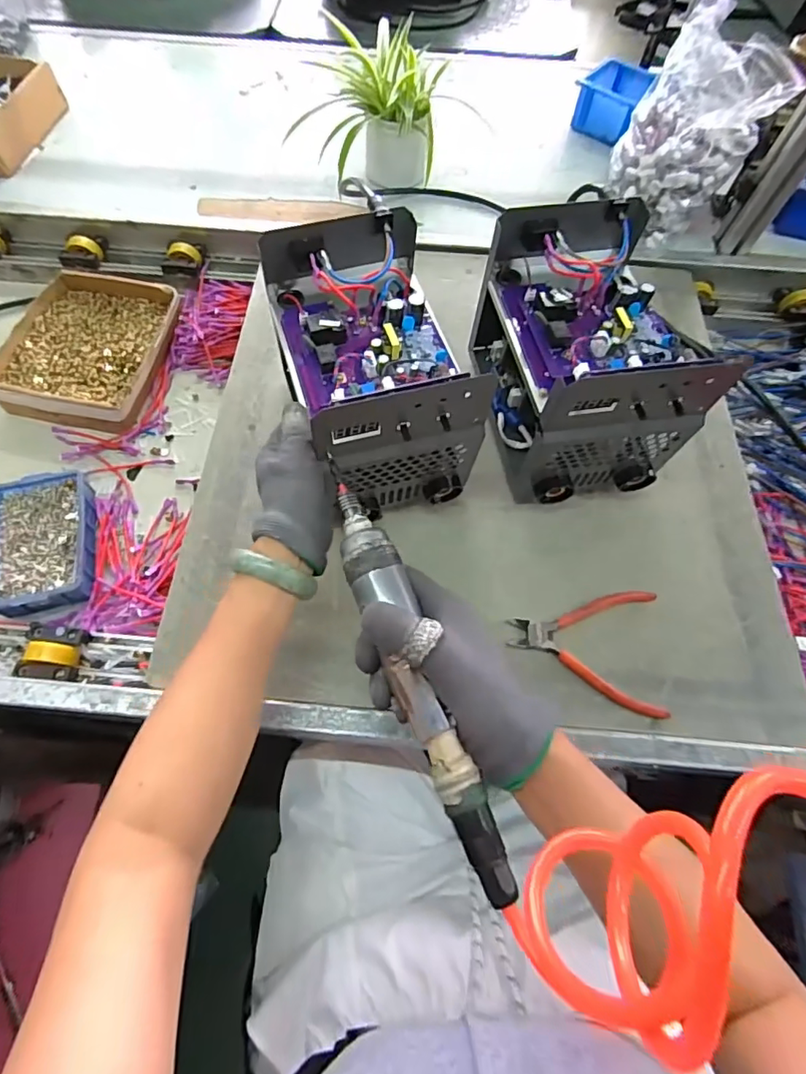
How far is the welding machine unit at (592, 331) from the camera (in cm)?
54.5
